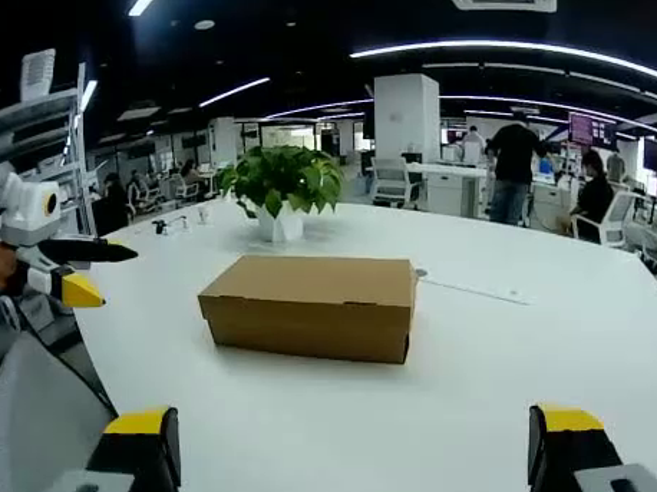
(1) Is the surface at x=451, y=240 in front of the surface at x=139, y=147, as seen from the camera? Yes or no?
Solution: Yes.
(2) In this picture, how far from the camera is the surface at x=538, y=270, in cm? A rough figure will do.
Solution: Roughly 61 cm.
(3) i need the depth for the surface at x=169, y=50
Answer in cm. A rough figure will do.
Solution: Roughly 318 cm.
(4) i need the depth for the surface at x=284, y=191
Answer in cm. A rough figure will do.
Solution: Roughly 82 cm.
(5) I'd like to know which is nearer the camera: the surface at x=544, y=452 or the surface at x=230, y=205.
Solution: The surface at x=544, y=452.
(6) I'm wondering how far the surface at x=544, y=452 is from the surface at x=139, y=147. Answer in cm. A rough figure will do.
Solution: Roughly 741 cm.
